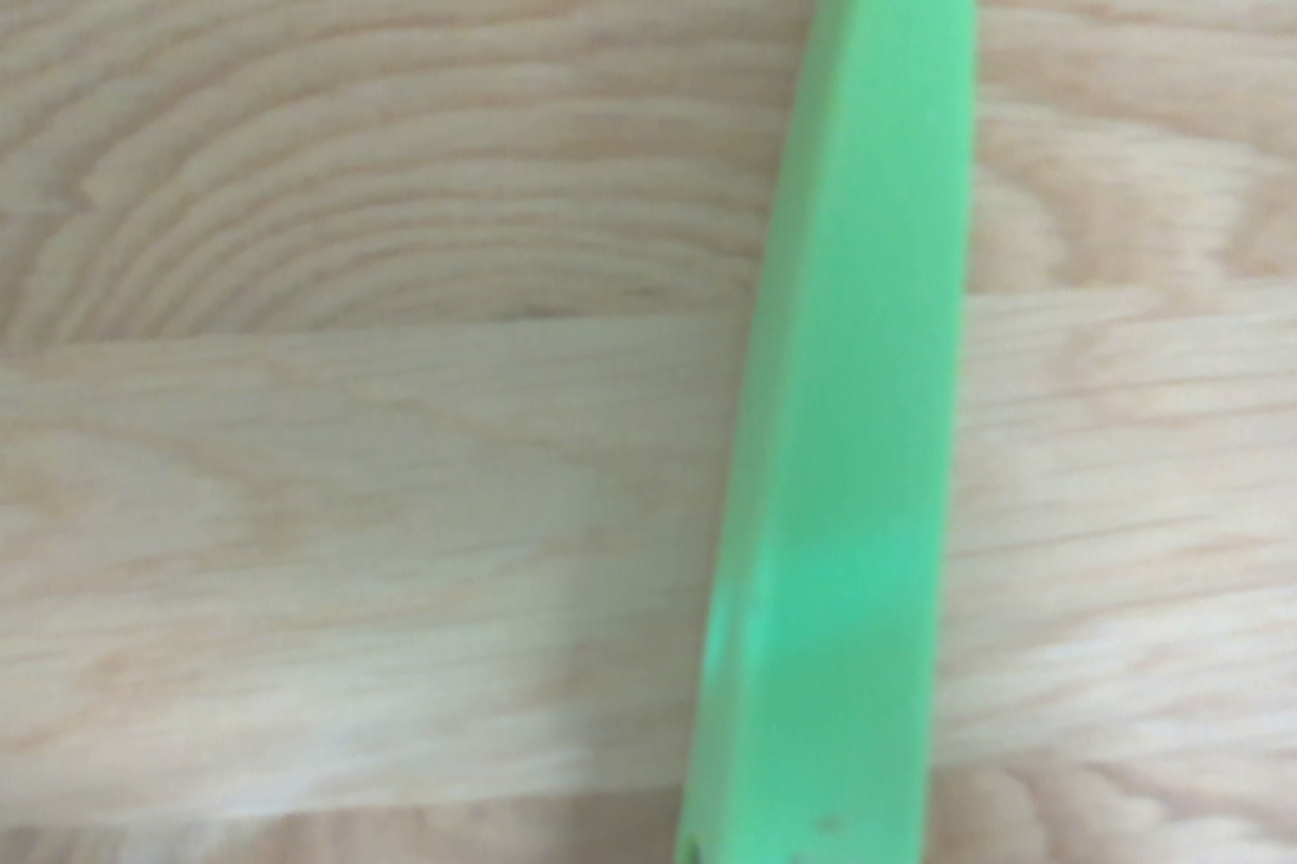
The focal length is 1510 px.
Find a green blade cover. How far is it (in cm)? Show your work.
Location: (812, 725)
Opposite edges: (740, 419), (948, 438)
Apparent size = sqrt((948 - 740)**2 + (438 - 419)**2) = 209 px
Physical size ~ 2.1 cm
Depth = focal length * physical size / apparent size = 1510 * 2.1 / 209 = 15.2 cm
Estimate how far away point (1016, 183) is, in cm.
16.8
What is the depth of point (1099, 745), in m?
0.163
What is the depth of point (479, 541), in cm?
16.3
